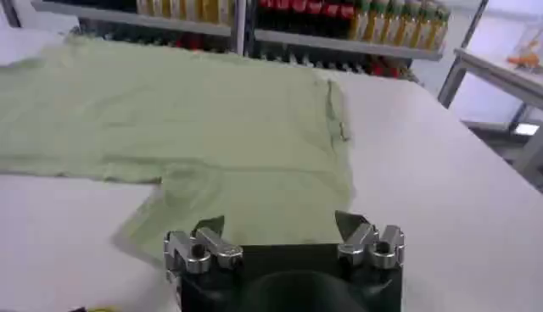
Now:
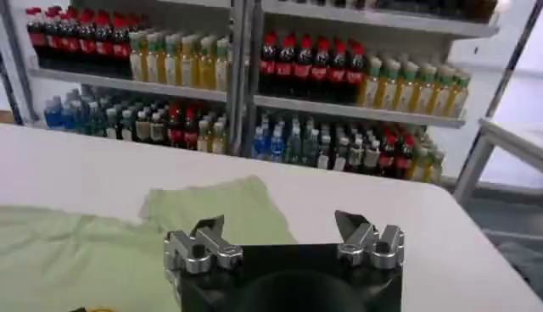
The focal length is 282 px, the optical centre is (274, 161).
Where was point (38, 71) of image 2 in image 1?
[41, 3]
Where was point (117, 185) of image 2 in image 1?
[177, 71]
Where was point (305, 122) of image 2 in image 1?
[301, 57]
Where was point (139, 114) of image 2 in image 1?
hidden
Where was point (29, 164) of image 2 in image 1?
[103, 57]
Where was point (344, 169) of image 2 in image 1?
hidden
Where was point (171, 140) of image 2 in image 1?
hidden
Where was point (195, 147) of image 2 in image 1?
hidden
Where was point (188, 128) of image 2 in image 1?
hidden
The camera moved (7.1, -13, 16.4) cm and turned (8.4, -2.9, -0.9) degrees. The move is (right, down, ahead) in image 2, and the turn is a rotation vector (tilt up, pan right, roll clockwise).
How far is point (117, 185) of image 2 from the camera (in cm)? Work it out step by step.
Match in image 1: (177, 71)
Lens distortion: small
Without the rotation = (177, 71) rotated by (-8.4, 2.9, 0.9) degrees = (197, 115)
Disparity in x = 197 - 117 = 80 px
Pixels from centre = 197 - 274 = -77 px
Depth = (focal length * move right - pixels from centre * move ahead) / disparity = (282 * 7.1 - (-77) * 16.4) / 80 = (2002.2 - (-1262.8)) / 80 = 3265 / 80 = 40.8 cm
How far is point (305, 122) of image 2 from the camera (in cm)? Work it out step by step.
Match in image 1: (301, 57)
Lens distortion: small
Without the rotation = (301, 57) rotated by (-8.4, 2.9, 0.9) degrees = (315, 102)
Disparity in y = 102 - 122 = -20 px
Pixels from centre = 102 - 161 = -59 px
Depth = (focal length * move down - pixels from centre * move ahead) / disparity = (282 * (-13) - (-59) * 16.4) / (-20) = (-3666 - (-967.6)) / (-20) = -2698.4 / (-20) = 134.9 cm
